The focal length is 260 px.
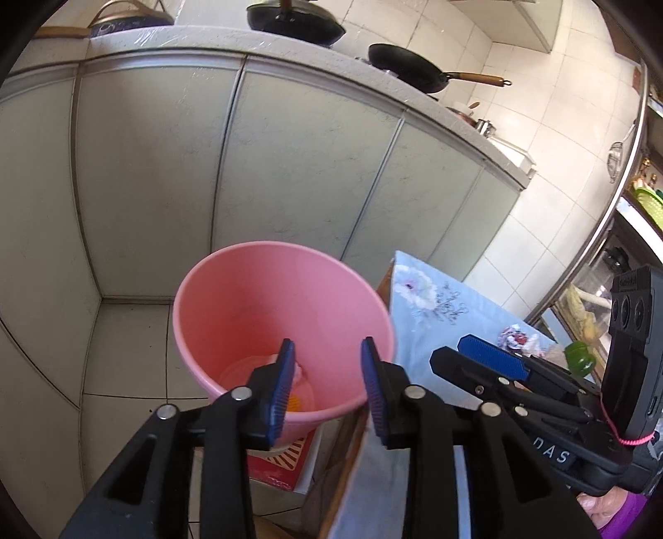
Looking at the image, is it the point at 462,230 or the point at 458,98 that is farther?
the point at 458,98

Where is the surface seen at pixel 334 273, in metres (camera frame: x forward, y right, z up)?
(0.328, 0.006, 0.011)

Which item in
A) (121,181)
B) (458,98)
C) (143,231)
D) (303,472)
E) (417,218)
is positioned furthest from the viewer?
(458,98)

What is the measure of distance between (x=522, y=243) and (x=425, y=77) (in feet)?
2.63

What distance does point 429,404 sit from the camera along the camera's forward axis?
7.1 centimetres

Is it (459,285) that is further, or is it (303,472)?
(459,285)

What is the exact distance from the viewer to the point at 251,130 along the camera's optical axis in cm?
44.7

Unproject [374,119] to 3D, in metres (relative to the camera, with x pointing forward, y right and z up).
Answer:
(0.509, 0.105, 0.382)

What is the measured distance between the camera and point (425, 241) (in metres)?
0.88

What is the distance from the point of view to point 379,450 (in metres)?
0.17

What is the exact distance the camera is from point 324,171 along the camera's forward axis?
576 millimetres

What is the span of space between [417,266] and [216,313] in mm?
310

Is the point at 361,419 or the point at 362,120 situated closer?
the point at 361,419

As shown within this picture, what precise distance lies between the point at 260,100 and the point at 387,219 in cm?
49.9

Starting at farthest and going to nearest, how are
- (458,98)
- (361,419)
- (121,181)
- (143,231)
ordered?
(458,98) → (143,231) → (121,181) → (361,419)

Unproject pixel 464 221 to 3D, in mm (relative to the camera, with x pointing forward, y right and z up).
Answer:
(874, 522, 235)

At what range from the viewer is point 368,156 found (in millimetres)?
579

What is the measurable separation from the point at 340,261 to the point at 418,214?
298 millimetres

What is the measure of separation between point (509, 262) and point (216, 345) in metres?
1.19

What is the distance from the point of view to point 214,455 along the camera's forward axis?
50mm

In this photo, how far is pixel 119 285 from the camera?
562 millimetres

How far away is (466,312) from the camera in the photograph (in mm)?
366

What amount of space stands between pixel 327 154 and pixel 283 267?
1.161 feet
